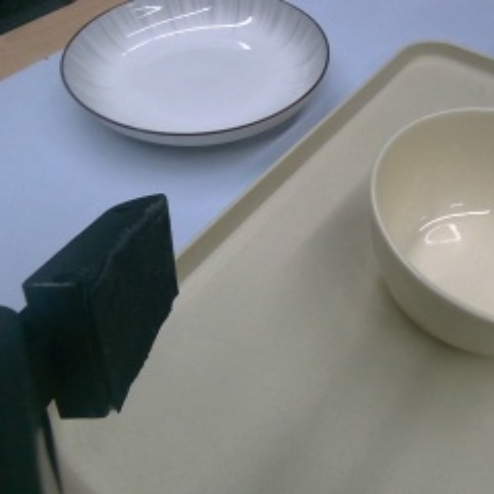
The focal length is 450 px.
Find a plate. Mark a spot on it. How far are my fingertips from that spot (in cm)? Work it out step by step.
Where the fingertips would meet: pixel (330, 227), depth ≈ 10.8 cm
Plate: pixel (194, 66), depth ≈ 34.2 cm
Forward = object depth - fingertip depth = 34.2 - 10.8 = 23.4 cm
Right of the fingertips ≈ -9.4 cm
Down from the fingertips ≈ -13.4 cm
Total distance = √(forward² + right² + down²) = √(23.4² + (-9.4)² + (-13.4)²) = 28.6 cm
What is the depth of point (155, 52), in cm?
34.6
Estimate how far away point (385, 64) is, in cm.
32.9
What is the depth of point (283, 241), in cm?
24.9
